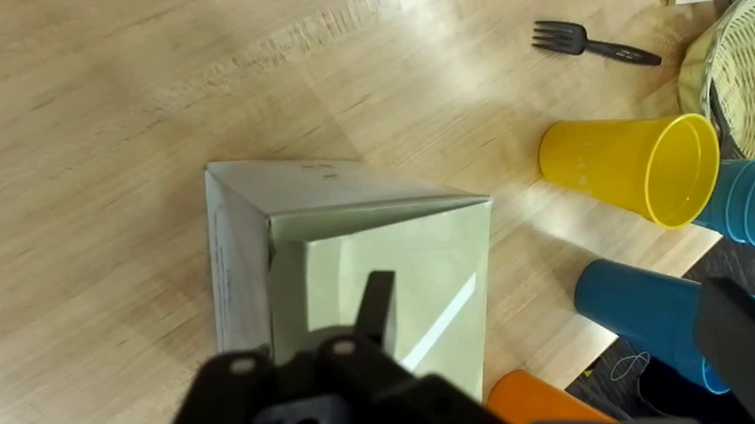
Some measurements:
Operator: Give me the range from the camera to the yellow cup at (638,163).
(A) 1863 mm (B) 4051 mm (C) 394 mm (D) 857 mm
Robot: (C)
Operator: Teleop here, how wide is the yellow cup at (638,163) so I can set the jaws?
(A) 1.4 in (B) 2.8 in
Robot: (B)
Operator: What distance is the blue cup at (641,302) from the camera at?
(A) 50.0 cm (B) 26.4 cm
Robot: (A)
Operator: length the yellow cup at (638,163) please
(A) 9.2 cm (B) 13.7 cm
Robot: (B)
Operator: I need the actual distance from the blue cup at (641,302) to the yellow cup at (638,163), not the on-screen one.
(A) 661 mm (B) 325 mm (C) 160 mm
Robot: (C)
